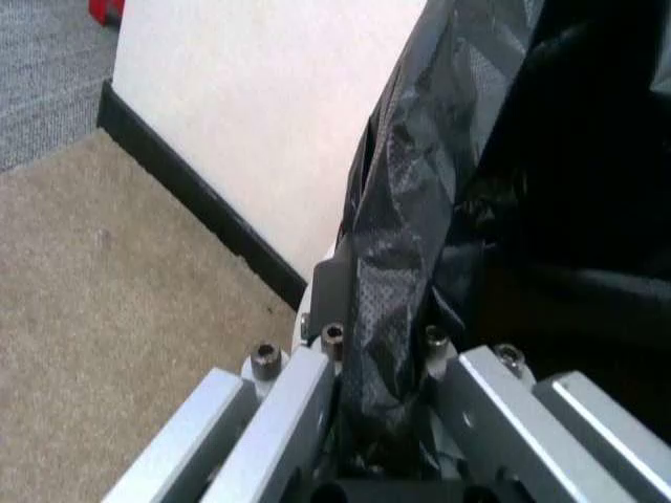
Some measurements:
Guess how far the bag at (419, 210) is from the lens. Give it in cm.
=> 8.6 cm
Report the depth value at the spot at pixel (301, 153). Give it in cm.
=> 45.9 cm
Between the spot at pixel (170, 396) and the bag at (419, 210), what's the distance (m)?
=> 0.402 m
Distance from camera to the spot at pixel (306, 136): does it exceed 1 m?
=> no
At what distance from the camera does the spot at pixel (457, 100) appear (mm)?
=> 86 mm
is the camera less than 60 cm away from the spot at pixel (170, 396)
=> yes
